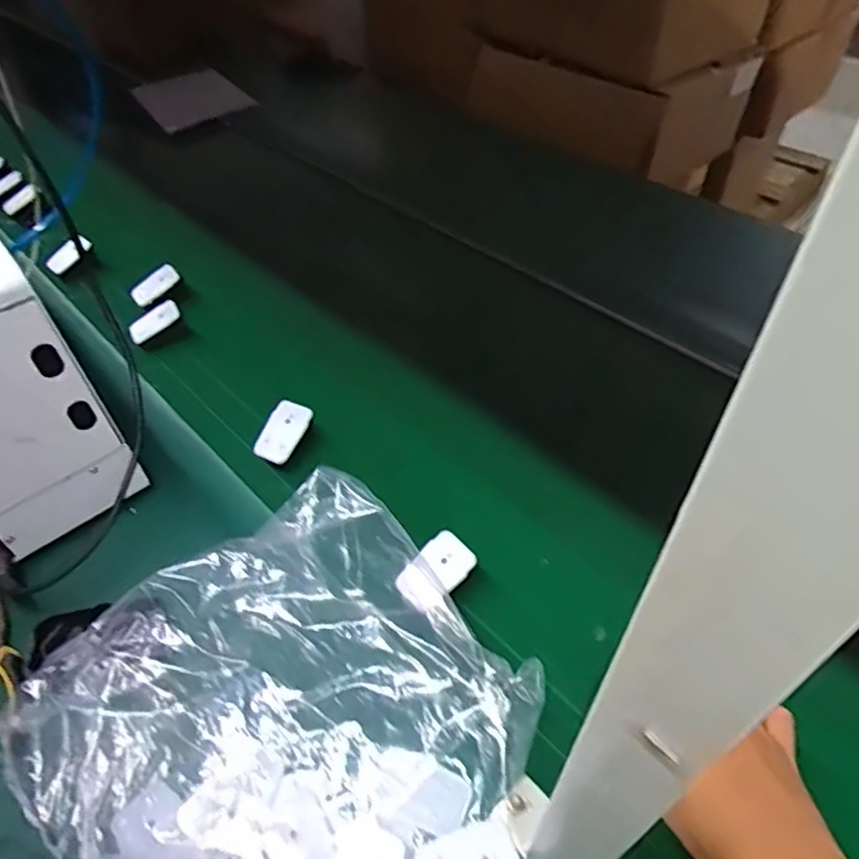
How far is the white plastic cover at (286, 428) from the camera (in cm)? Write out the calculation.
Edge pixels: (299, 404), (269, 462)
Physical size ~ 7.1 cm
Size in the image = sqrt((299 - 269)**2 + (462 - 404)**2) = 65 px
Focal length ~ 630 px
Depth = focal length * physical size / size in the image = 630 * 7.1 / 65 = 68.8 cm
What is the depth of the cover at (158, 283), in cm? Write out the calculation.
Edge pixels: (135, 302), (175, 269)
Physical size ~ 7.2 cm
Size in the image = sqrt((175 - 135)**2 + (302 - 269)**2) = 52 px
Depth = focal length * physical size / size in the image = 630 * 7.2 / 52 = 87.2 cm
